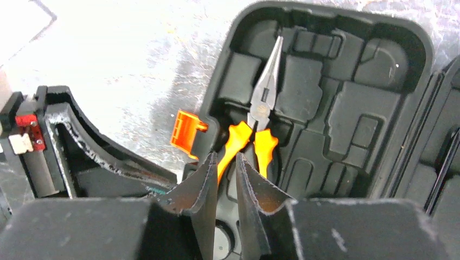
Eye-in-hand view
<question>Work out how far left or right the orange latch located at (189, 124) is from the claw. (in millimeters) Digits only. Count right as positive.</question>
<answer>-39</answer>
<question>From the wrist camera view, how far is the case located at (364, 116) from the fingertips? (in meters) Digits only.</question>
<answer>0.105</answer>
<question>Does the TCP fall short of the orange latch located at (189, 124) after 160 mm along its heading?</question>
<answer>no</answer>
